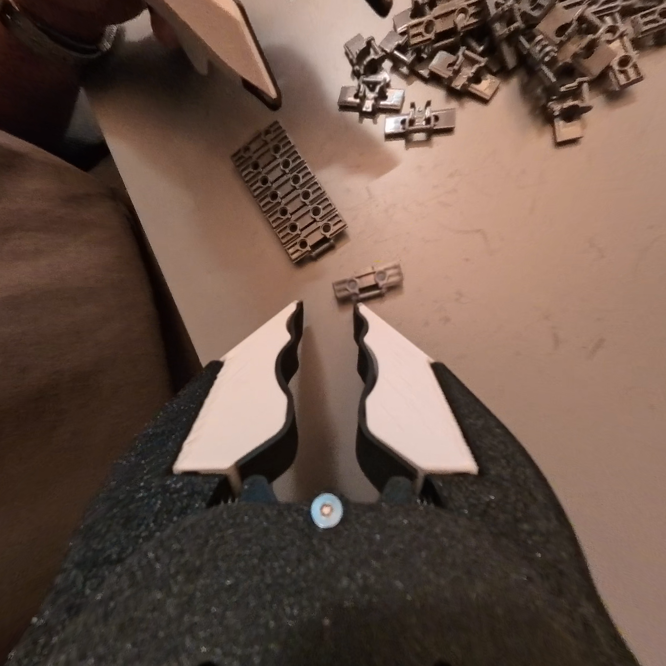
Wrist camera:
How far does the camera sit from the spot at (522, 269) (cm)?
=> 14.3 centimetres
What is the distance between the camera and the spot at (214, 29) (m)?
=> 0.099 metres
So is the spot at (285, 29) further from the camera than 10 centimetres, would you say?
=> yes
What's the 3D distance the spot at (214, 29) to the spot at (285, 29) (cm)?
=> 12.1 centimetres
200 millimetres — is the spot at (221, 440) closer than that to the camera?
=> yes
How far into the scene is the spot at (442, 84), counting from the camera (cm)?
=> 15.8 centimetres
